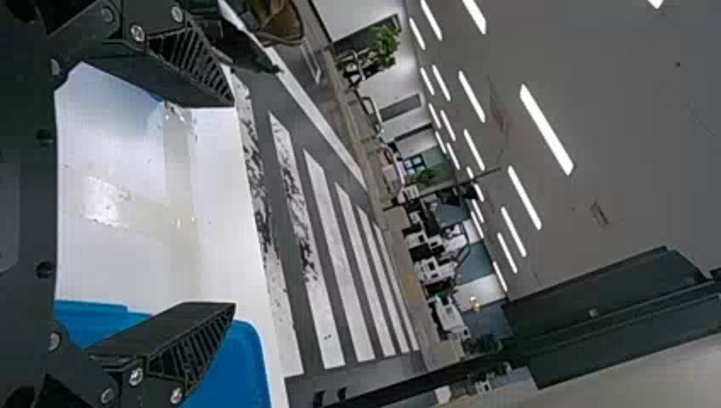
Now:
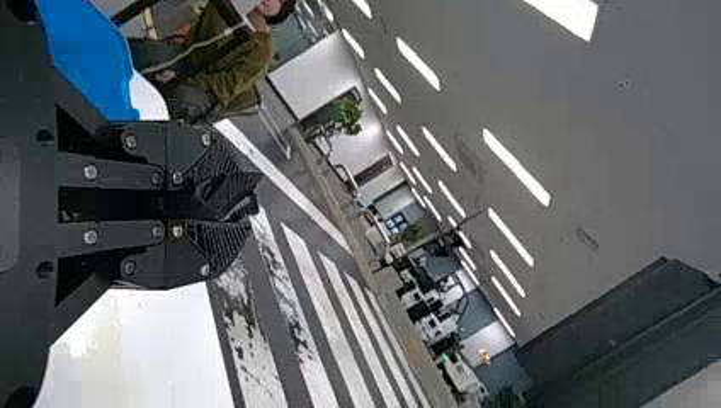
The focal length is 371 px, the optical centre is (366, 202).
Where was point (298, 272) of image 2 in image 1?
[313, 199]
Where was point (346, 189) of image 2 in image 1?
[369, 122]
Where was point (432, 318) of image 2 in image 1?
[432, 261]
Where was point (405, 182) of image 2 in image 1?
[430, 125]
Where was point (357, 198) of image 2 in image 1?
[380, 133]
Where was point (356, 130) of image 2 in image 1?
[390, 62]
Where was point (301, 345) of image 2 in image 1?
[309, 266]
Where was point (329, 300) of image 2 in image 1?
[338, 229]
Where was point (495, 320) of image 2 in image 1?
[492, 273]
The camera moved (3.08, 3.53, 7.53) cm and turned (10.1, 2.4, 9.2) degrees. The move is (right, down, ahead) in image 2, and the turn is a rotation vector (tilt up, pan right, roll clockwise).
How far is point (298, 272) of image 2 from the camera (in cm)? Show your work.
Match in image 1: (313, 199)
Lens distortion: small
Corrected for the turn = (313, 199) rotated by (-10.1, -2.4, -9.2) degrees = (302, 275)
Shift in x = 302 - 298 = 4 px, too small to triangulate
Depth by eye ~ 356.7 cm
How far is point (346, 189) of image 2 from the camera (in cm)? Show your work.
Match in image 1: (369, 122)
Lens distortion: small
Corrected for the turn = (369, 122) rotated by (-10.1, -2.4, -9.2) degrees = (346, 190)
Shift in y = 190 - 189 = 1 px, too small to triangulate
Depth by eye ~ 844.0 cm
